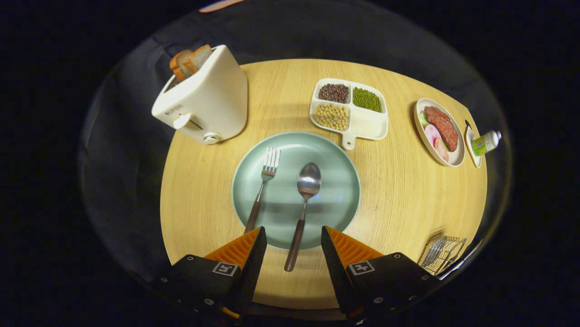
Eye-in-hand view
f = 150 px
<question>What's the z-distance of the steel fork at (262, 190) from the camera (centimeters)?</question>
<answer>24.2 centimeters</answer>
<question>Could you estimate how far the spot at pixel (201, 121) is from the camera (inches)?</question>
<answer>7.0 inches</answer>
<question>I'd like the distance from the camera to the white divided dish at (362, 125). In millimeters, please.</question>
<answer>253 millimeters</answer>
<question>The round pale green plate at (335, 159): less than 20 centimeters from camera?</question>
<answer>no</answer>
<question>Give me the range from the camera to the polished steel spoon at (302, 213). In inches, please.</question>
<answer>9.0 inches</answer>
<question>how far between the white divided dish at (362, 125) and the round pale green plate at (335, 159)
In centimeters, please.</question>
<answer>10.1 centimeters</answer>
